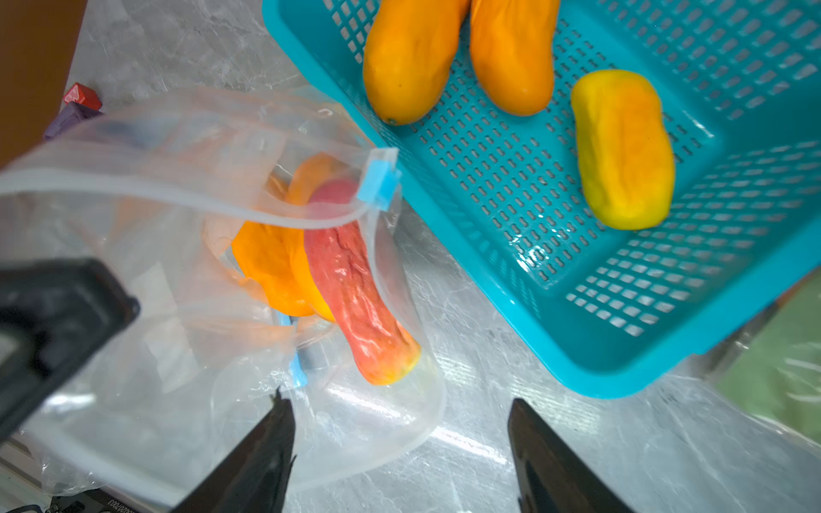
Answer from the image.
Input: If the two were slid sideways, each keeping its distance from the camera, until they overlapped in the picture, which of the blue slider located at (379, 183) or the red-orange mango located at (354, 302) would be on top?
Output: the blue slider
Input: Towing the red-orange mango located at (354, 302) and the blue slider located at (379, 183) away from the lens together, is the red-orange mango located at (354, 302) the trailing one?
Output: no
